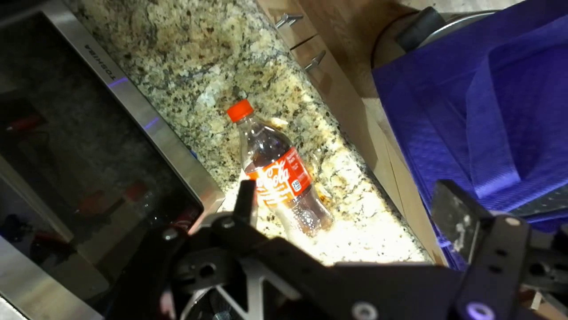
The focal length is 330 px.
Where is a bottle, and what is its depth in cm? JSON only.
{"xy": [271, 161], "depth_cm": 38.6}
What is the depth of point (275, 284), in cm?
8.5
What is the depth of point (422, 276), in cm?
9.2
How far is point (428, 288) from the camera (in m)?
0.09
